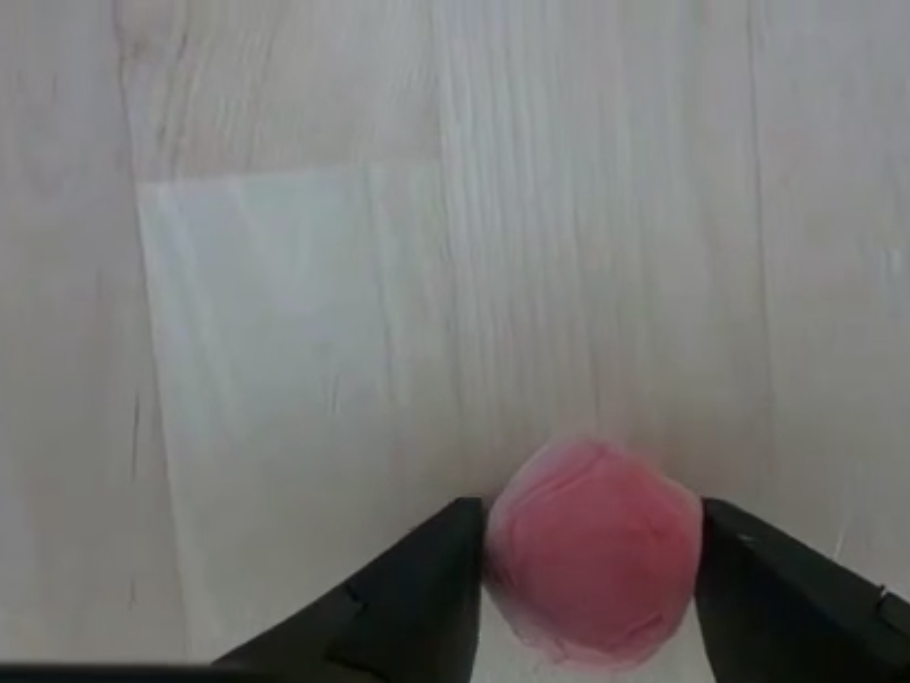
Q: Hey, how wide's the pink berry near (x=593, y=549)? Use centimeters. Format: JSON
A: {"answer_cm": 2.8}
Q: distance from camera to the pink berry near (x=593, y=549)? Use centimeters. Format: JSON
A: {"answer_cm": 9.0}
